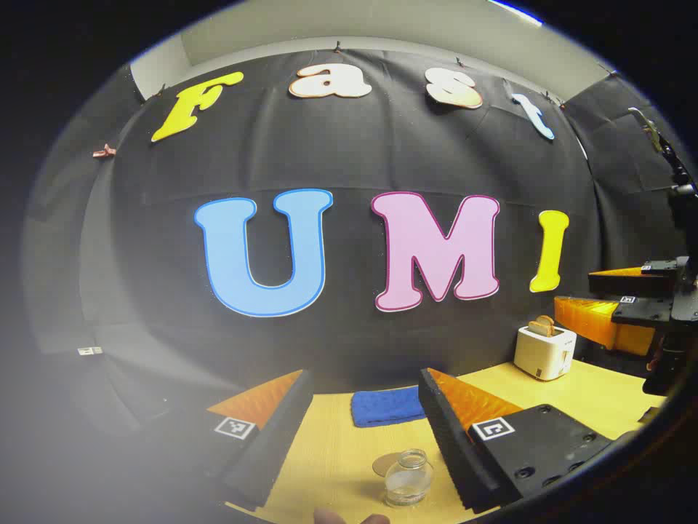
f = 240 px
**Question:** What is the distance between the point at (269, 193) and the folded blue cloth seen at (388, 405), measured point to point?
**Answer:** 67.9 centimeters.

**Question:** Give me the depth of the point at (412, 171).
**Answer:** 53.5 centimeters.

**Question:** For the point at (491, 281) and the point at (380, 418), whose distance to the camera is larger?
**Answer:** The point at (491, 281).

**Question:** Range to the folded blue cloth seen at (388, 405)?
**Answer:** 49.9 centimeters.

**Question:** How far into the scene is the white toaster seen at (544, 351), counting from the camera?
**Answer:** 43.5 centimeters.

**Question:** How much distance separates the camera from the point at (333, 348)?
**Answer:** 55.3 centimeters.

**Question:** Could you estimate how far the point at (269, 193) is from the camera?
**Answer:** 51.0 centimeters.

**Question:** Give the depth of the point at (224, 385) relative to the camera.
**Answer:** 53.7 centimeters.

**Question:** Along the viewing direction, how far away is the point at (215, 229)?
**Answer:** 49.1 centimeters.

